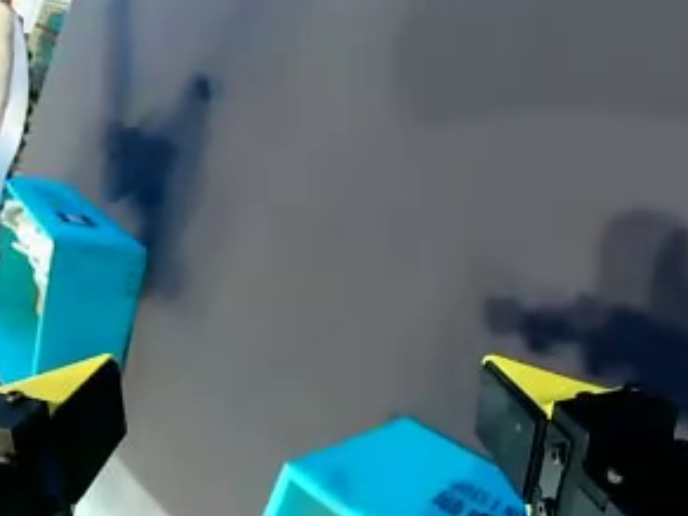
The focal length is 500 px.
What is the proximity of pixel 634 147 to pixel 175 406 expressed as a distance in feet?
1.854

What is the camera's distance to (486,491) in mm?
313

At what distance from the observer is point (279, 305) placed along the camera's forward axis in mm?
491

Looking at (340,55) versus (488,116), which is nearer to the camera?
(488,116)

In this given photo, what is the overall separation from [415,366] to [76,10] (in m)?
1.052

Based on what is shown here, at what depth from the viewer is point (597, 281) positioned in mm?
319

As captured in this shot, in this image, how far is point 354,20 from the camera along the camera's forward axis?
1.475ft

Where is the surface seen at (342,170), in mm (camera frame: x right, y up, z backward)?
(-1, 80, -452)

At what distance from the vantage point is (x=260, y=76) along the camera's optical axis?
52.3cm

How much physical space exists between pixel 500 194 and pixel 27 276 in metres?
0.881

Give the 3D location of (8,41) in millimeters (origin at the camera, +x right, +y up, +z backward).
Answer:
(-299, 183, -337)

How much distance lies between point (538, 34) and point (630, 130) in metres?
0.108

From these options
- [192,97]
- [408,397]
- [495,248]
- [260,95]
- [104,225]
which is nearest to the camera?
[495,248]

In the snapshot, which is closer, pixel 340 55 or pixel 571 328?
pixel 571 328

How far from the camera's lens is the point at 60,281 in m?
0.539

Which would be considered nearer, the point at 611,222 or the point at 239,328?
the point at 611,222

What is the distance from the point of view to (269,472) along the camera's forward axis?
19.26 inches

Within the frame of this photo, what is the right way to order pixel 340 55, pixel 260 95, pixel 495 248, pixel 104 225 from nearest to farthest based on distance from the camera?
pixel 495 248 < pixel 340 55 < pixel 260 95 < pixel 104 225

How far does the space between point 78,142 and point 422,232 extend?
2.306ft

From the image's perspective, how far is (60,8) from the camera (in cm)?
165.6

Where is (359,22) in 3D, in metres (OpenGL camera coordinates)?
(0.018, 0.227, -0.445)

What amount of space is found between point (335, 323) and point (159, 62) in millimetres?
481

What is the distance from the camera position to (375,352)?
0.425 m
